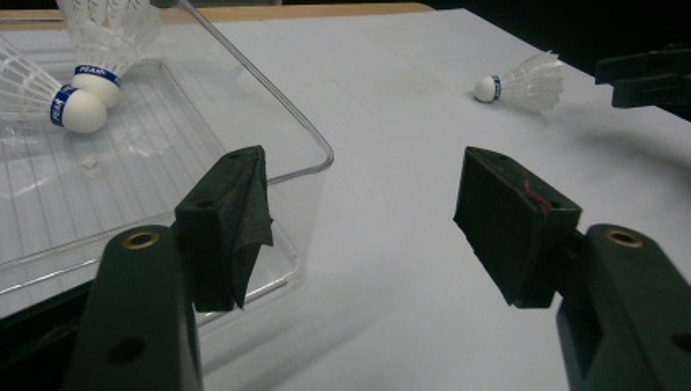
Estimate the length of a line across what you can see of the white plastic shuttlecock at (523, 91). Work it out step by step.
Physical span ≈ 4.6 cm
Endpoints: (514, 69), (531, 110)
Span in the image = sqrt((531 - 514)^2 + (110 - 69)^2) = 44 px
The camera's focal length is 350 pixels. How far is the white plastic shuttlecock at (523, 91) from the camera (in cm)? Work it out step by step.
Depth = focal length * physical span / span in the image = 350 * 4.6 / 44 = 36.6 cm
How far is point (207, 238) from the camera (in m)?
0.075
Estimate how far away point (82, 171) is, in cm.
20.1
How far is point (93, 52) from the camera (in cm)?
22.5
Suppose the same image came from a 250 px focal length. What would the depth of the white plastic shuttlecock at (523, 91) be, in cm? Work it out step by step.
Depth = focal length * physical span / span in the image = 250 * 4.6 / 44 = 26.1 cm
